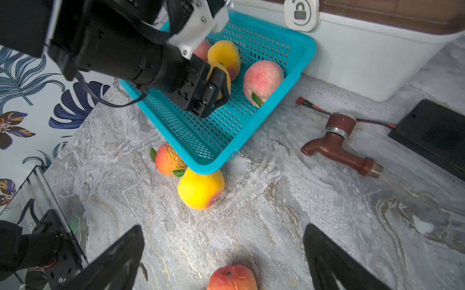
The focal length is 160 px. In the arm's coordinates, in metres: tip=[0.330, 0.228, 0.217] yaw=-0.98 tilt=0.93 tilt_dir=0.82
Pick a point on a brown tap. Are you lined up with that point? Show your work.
Brown tap: pixel (341, 123)
Where the gripper would land if lowered straight down: (260, 227)
Error right in the picture ≈ 0.142 m
Error up in the picture ≈ 0.141 m
Picture right, in the arm's axes = (cos(yaw), sin(yaw)) = (cos(-0.98), sin(-0.98)) = (0.557, -0.830)
Picture up, in the arm's axes = (-sin(yaw), cos(yaw)) = (0.830, 0.557)
Move = error right * picture right + error up * picture up = 0.142 * (0.557, -0.830) + 0.141 * (0.830, 0.557) = (0.196, -0.039) m
Goal = tip + move = (0.330, 0.228) + (0.196, -0.039) = (0.526, 0.189) m
Distance to move = sqrt(0.196^2 + (-0.039)^2) = 0.200 m
Lined up (within 0.02 m)? 0.200 >= 0.02, so no
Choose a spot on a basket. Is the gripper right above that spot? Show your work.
Basket: pixel (207, 141)
Where the gripper would land if lowered straight down: (260, 227)
Error right in the picture ≈ -0.105 m
Error up in the picture ≈ 0.161 m
Picture right, in the arm's axes = (cos(yaw), sin(yaw)) = (cos(-0.98), sin(-0.98)) = (0.557, -0.830)
Picture up, in the arm's axes = (-sin(yaw), cos(yaw)) = (0.830, 0.557)
Move = error right * picture right + error up * picture up = -0.105 * (0.557, -0.830) + 0.161 * (0.830, 0.557) = (0.075, 0.177) m
Goal = tip + move = (0.330, 0.228) + (0.075, 0.177) = (0.405, 0.405) m
Distance to move = sqrt(0.075^2 + 0.177^2) = 0.192 m
Lined up (within 0.02 m)? 0.192 >= 0.02, so no
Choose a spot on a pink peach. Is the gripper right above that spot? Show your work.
Pink peach: pixel (264, 76)
Where the gripper would land if lowered straight down: (260, 227)
Error right in the picture ≈ 0.031 m
Error up in the picture ≈ 0.219 m
Picture right, in the arm's axes = (cos(yaw), sin(yaw)) = (cos(-0.98), sin(-0.98)) = (0.557, -0.830)
Picture up, in the arm's axes = (-sin(yaw), cos(yaw)) = (0.830, 0.557)
Move = error right * picture right + error up * picture up = 0.031 * (0.557, -0.830) + 0.219 * (0.830, 0.557) = (0.199, 0.096) m
Goal = tip + move = (0.330, 0.228) + (0.199, 0.096) = (0.529, 0.324) m
Distance to move = sqrt(0.199^2 + 0.096^2) = 0.221 m
Lined up (within 0.02 m)? 0.221 >= 0.02, so no
